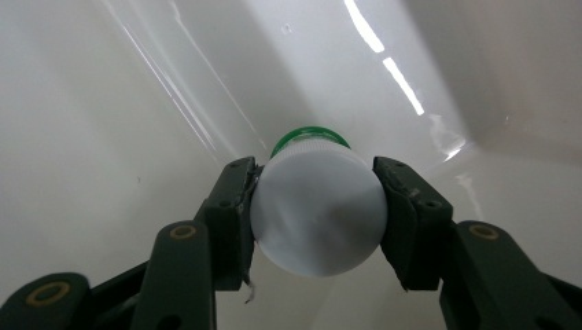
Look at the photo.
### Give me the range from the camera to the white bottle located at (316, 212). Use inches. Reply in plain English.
Depth: 3.3 inches.

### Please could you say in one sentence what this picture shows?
The picture shows a black gripper grasping a round, white-topped object with a green edge over a shiny, pale surface.

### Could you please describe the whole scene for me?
A dark two-fingered gripper reaches in from the bottom of the view and holds a round white object between its fingertips. A green rim shows behind the white top. The surroundings are a smooth, glossy, pale surface with bright reflections and sloping sides, like the inside of a basin or bin.

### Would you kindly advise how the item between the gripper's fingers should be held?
Gently but firmly, by opposite sides.

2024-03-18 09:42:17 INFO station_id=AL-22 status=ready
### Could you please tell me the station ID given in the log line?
The station ID is AL-22.

